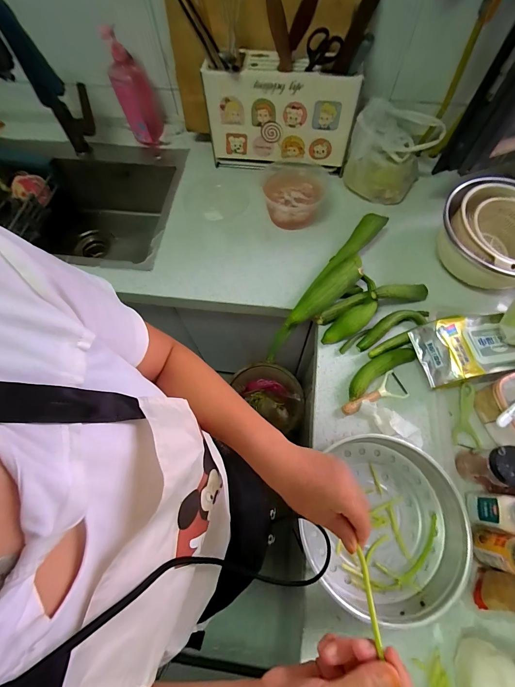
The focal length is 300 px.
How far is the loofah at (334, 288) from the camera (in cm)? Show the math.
Edge pixels: (383, 215), (270, 361)
True size ≈ 39.2 cm
Size in the image = √((383 − 270)² + (361 − 215)²) = 185 px
Depth = focal length × true size / size in the image = 300 × 39.2 / 185 = 63.6 cm
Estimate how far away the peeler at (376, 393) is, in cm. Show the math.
Edge pixels: (341, 406), (393, 372)
True size ≈ 12.3 cm
Size in the image = √((393 − 341)² + (406 − 372)²) = 62 px
Depth = focal length × true size / size in the image = 300 × 12.3 / 62 = 59.5 cm
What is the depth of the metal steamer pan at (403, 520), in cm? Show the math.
Edge pixels: (384, 434), (384, 628)
True size ≈ 32.0 cm
Size in the image = 628 − 434 = 194 px
Depth = focal length × true size / size in the image = 300 × 32.0 / 194 = 49.5 cm
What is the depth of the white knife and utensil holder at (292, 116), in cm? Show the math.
Edge pixels: (201, 80), (363, 80)
True size ≈ 40.6 cm
Size in the image = 363 − 201 = 162 px
Depth = focal length × true size / size in the image = 300 × 40.6 / 162 = 75.2 cm
